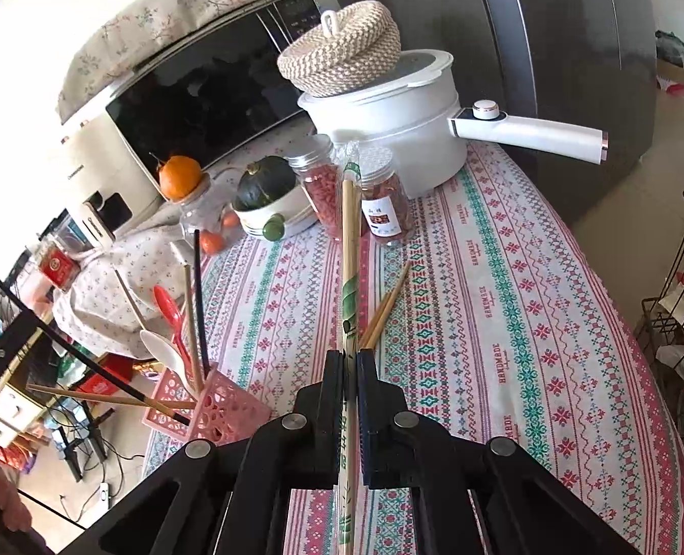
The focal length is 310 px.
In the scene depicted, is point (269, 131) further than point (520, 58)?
Yes

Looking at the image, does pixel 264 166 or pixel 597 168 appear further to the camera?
pixel 597 168

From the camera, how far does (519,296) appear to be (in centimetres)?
28.3

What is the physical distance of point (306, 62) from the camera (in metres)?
0.298

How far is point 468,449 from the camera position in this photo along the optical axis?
0.224 feet

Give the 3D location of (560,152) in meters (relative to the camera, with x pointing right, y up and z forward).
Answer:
(0.256, 0.148, 0.278)

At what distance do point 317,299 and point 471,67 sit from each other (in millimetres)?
489

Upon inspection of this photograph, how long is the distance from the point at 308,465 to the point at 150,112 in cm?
62.3

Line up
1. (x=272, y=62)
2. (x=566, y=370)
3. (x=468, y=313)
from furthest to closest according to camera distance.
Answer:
(x=272, y=62), (x=468, y=313), (x=566, y=370)

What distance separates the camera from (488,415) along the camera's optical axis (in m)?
0.224

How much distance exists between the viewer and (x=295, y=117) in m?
0.588

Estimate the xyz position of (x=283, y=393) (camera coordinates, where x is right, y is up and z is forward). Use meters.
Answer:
(-0.064, -0.125, 0.316)

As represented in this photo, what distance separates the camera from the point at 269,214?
0.440m

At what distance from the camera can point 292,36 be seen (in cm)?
45.0

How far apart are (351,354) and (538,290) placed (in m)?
0.252

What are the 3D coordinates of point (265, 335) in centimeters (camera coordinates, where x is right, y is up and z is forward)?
(-9.7, -7.3, 38.2)

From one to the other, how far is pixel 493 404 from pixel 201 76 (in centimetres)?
65.4

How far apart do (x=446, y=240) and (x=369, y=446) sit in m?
0.335

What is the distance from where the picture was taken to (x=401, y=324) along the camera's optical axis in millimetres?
321

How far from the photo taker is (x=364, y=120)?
34.7cm

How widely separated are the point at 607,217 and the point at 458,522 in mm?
905

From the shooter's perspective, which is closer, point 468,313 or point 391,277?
point 468,313

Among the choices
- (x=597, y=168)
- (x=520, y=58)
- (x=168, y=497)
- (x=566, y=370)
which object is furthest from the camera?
(x=597, y=168)
